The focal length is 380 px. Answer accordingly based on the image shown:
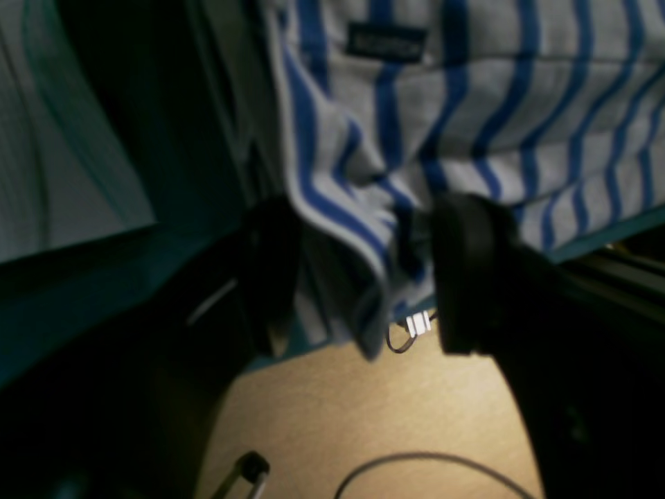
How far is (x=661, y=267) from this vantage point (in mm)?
264

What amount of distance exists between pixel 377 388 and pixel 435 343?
21.3 centimetres

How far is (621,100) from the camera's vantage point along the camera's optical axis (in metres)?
0.132

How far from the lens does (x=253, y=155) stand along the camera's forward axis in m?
0.126

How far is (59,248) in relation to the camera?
0.129 m

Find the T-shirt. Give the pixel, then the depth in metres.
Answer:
(516, 104), 0.121 metres

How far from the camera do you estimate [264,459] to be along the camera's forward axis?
106.7 centimetres

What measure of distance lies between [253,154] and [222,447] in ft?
3.598

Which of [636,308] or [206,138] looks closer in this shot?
[206,138]

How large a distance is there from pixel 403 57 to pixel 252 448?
1.140m

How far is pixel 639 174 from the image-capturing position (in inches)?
5.92

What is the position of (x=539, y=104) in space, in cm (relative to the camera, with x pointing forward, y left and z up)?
(12.3, -7.2, 5.0)

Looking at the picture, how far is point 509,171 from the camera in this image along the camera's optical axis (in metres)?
0.128

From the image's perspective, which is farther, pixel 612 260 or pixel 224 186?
pixel 612 260

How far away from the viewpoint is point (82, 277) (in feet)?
0.438

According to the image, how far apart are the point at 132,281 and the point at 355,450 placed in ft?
3.810

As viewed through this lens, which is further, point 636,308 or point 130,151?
point 636,308

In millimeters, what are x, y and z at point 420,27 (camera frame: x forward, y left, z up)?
(111, -27, 67)
